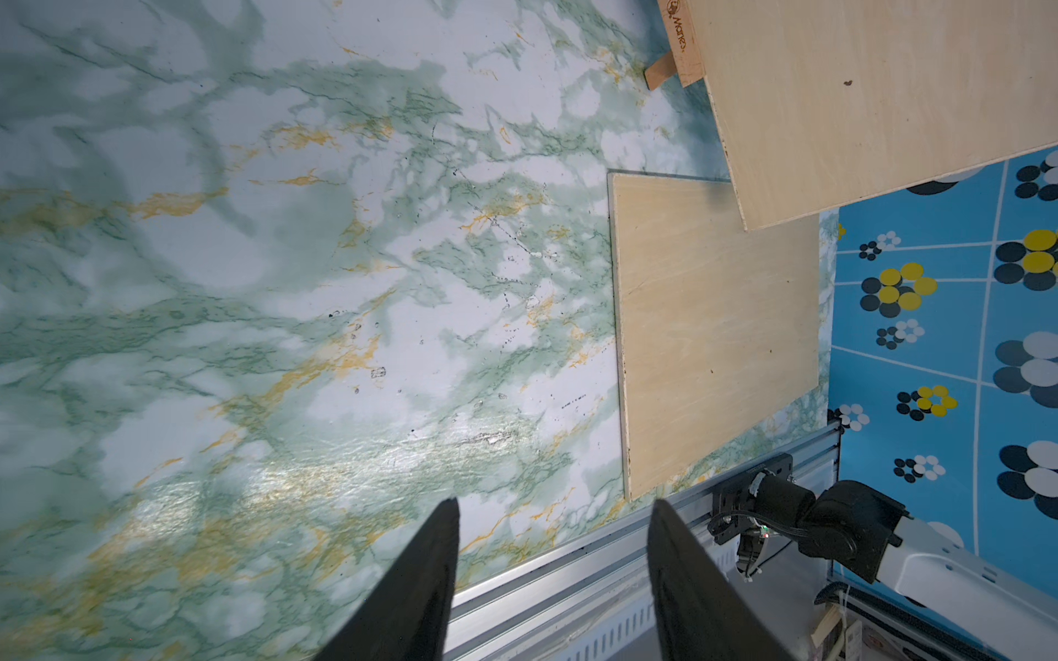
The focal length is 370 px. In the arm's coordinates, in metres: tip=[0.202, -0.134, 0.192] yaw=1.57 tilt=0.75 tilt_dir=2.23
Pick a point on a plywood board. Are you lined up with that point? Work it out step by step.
Plywood board: at (714, 287)
Where the gripper would land if lowered straight down: (382, 387)
Gap right in the picture ~ 0.369 m
Gap up in the picture ~ 0.062 m
Picture right, in the arm's axes = (cos(yaw), sin(yaw)) = (cos(1.57), sin(1.57)) = (0.001, 1.000)
Picture up, in the arm's axes = (-sin(yaw), cos(yaw)) = (-1.000, 0.001)
Move = gap right * picture right + gap up * picture up = 0.369 * (0.001, 1.000) + 0.062 * (-1.000, 0.001) = (-0.062, 0.369) m
Target = tip + move = (0.202, -0.134) + (-0.062, 0.369) = (0.140, 0.235) m
Distance to move = sqrt((-0.062)**2 + 0.369**2) = 0.374 m
Lined up (within 0.02 m)? 0.374 >= 0.02, so no
